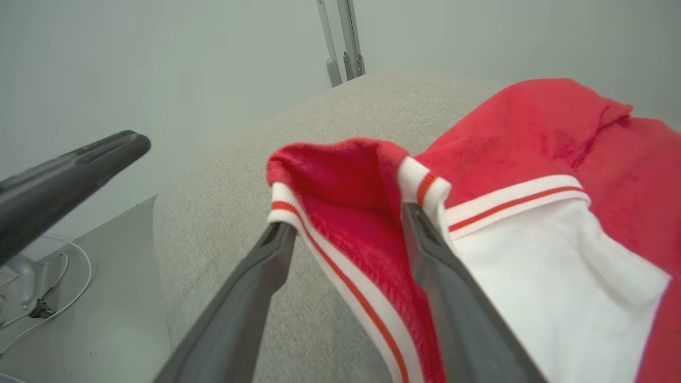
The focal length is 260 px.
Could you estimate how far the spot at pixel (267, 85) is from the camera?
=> 37 in
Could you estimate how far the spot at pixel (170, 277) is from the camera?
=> 9 in
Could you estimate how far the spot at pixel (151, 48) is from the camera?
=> 25 in
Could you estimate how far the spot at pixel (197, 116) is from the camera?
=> 31 in
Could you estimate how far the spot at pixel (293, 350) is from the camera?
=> 6 in
